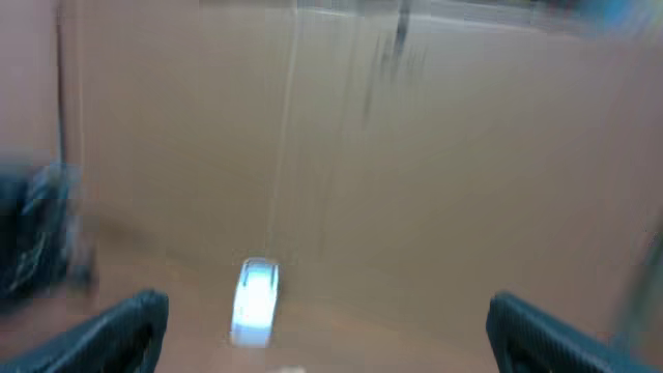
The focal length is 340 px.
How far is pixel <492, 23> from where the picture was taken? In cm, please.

66.7 centimetres

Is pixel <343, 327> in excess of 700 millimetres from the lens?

yes

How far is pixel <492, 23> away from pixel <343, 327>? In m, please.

0.780 metres

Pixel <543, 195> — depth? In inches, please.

27.4 inches

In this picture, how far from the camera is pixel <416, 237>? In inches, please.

30.8 inches

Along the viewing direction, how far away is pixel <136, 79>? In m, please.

0.914 metres

